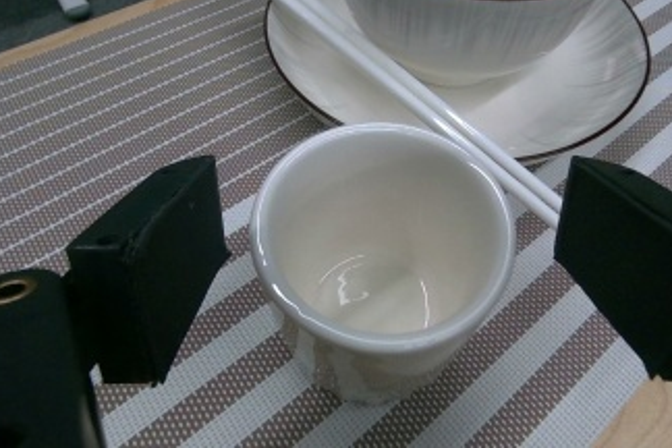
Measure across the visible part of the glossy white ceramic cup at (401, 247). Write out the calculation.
Real size ≈ 6.1 cm
Opposite edges: (276, 304), (506, 200)
Size in pixels = √((506 − 276)² + (304 − 200)²) = 252 px
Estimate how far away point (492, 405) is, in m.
0.15
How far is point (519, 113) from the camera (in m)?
0.22
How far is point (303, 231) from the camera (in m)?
0.14
